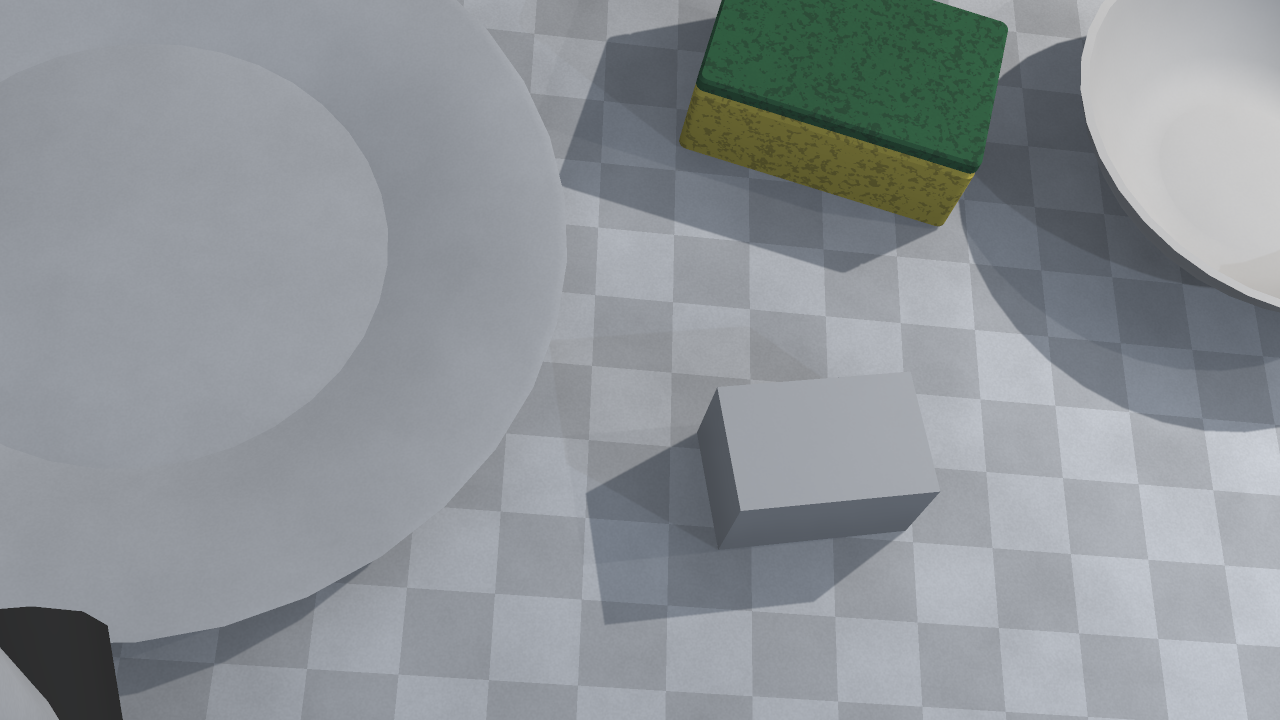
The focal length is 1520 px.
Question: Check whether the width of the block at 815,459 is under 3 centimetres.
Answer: No

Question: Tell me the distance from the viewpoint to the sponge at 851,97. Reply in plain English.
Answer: Estimated at 47.5 centimetres.

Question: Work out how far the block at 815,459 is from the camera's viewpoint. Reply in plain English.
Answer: The camera is 42.5 centimetres from the block at 815,459.

